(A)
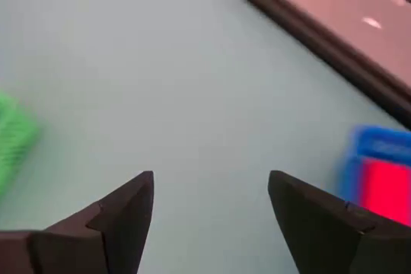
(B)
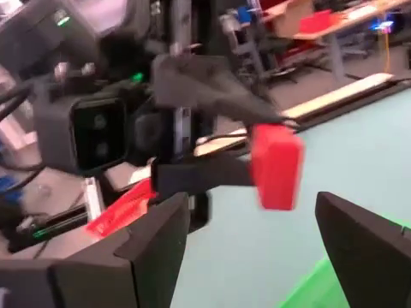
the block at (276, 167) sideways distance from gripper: right: 9 mm
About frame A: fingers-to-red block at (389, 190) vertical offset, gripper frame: down: 39 mm
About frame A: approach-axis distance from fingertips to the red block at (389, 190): 53 mm
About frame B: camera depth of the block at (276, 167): 106 mm
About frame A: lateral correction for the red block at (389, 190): right: 132 mm
